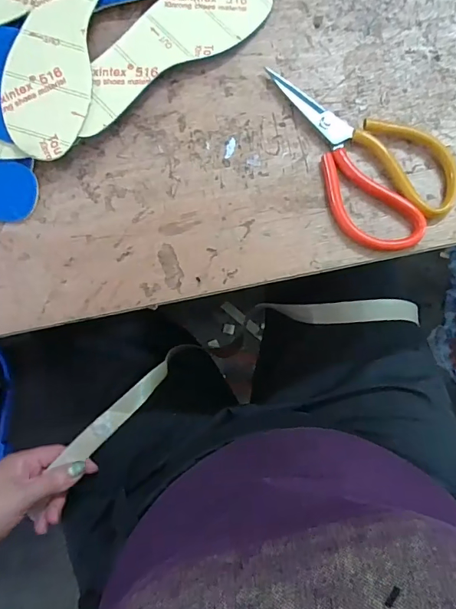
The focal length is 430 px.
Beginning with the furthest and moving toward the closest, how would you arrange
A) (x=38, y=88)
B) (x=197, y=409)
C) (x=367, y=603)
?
(x=197, y=409)
(x=38, y=88)
(x=367, y=603)

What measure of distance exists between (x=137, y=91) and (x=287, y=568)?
0.37 m

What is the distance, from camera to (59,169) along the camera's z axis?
0.38 metres

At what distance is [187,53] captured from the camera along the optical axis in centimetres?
37.7

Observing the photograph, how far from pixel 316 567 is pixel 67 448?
33.2cm

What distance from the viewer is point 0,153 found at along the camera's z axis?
1.201ft

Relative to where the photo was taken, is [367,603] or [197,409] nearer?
[367,603]

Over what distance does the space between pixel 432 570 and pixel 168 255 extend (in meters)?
0.28

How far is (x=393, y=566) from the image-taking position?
7.80 inches

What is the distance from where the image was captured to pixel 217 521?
269 millimetres

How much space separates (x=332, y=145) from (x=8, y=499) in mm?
422

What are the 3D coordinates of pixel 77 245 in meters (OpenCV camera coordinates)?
(-0.129, -0.051, 0.374)

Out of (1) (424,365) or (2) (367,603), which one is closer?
(2) (367,603)

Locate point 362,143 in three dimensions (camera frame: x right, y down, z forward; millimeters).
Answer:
(114, -137, 366)

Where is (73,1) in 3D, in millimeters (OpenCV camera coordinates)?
(-134, -263, 375)

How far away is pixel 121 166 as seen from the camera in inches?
15.01

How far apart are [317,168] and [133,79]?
0.18 m

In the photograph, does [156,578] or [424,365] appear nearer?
[156,578]

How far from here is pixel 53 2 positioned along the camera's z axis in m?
0.38

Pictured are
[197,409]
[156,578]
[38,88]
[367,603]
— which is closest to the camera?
[367,603]

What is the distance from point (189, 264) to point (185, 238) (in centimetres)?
2.2

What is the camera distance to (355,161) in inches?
14.60

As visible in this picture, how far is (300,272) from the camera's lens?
36.1cm
